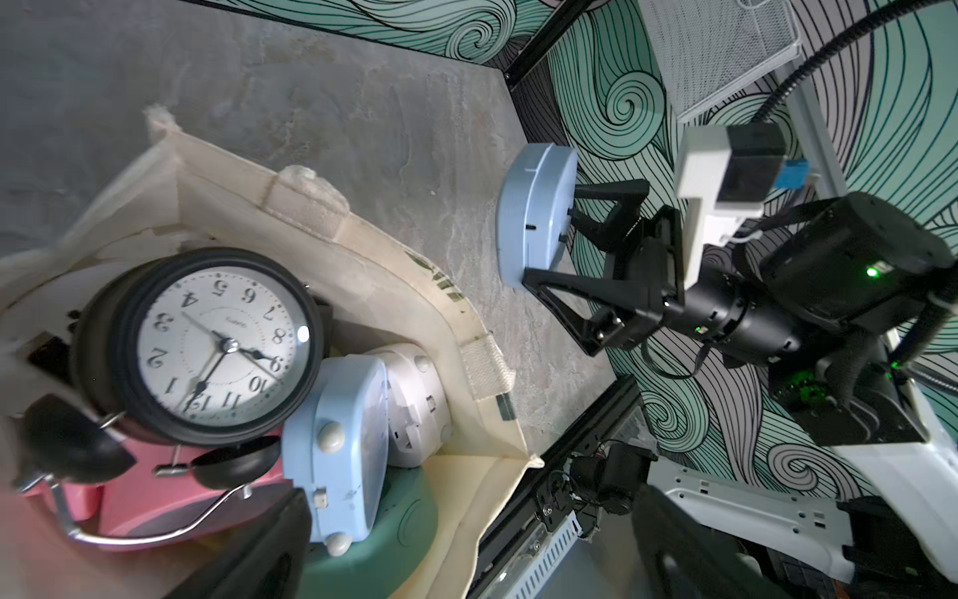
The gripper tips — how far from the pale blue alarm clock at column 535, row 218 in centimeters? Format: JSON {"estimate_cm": 17.2}
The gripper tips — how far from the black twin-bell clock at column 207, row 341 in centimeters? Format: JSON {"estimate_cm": 13.2}
